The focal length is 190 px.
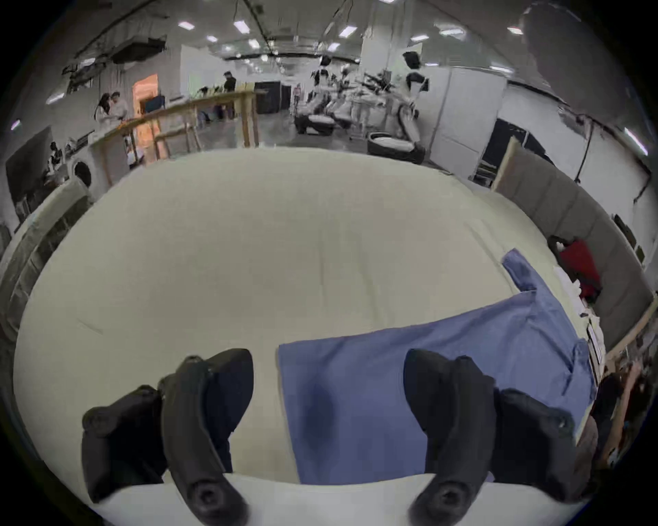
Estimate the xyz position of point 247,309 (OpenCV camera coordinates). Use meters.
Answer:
(-0.091, 0.051, 0.201)

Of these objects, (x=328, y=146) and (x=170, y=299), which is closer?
(x=170, y=299)

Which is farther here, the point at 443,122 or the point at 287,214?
the point at 443,122

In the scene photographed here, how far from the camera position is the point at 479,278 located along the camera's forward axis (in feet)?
0.935

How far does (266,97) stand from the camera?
5.033 m

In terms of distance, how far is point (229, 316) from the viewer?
191 millimetres

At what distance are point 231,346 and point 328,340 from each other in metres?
0.098

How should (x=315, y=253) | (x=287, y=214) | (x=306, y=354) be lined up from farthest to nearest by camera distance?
(x=287, y=214)
(x=315, y=253)
(x=306, y=354)

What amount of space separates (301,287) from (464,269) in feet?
0.926

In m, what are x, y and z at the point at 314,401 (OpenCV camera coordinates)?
(-0.013, 0.120, 0.141)

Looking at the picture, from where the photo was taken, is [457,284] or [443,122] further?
[443,122]

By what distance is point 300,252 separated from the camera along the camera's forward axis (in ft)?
0.894

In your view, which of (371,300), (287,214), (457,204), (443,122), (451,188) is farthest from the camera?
(443,122)

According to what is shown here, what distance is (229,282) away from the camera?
221 millimetres

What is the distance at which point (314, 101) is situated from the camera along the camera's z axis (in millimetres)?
2543

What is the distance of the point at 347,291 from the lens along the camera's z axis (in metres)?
0.236

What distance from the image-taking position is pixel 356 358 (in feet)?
0.568

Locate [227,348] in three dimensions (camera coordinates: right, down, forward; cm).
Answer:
(-10.2, 8.5, 16.7)

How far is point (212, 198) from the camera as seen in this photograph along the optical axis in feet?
1.180

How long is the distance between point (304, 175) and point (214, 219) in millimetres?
267

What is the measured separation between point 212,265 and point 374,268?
225 millimetres

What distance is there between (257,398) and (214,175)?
0.550m

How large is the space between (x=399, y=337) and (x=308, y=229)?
0.689 ft
